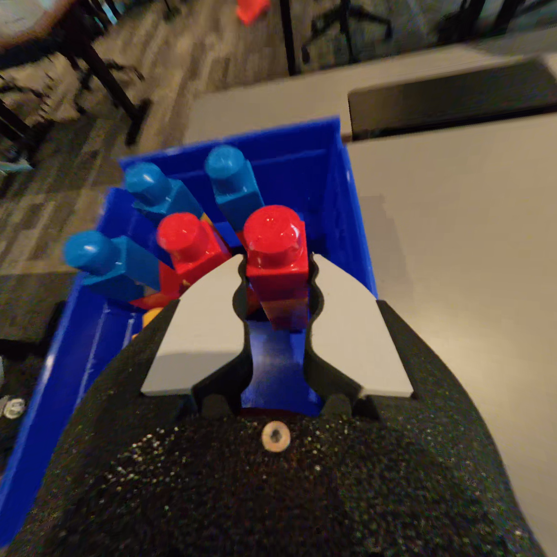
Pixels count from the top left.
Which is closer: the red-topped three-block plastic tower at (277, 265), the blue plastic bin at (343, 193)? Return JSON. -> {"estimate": "red-topped three-block plastic tower"}
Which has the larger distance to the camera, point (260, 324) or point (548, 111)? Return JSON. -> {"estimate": "point (548, 111)"}
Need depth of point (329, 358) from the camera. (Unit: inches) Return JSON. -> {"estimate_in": 2.8}
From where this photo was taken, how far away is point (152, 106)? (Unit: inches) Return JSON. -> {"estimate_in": 78.5}
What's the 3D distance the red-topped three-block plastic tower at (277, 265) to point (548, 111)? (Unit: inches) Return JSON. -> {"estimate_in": 17.0}
